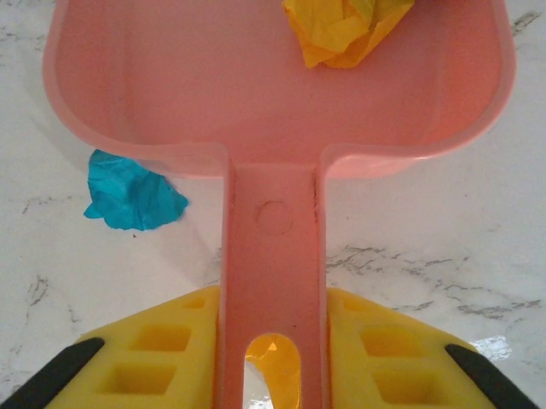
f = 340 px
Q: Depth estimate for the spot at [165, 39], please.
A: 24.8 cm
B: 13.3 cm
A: B
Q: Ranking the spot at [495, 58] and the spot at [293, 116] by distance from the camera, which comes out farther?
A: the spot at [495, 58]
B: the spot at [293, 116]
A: B
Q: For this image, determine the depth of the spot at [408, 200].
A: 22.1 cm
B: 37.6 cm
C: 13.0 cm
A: C
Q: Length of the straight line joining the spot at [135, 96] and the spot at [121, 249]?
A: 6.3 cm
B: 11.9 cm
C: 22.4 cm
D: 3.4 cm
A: A
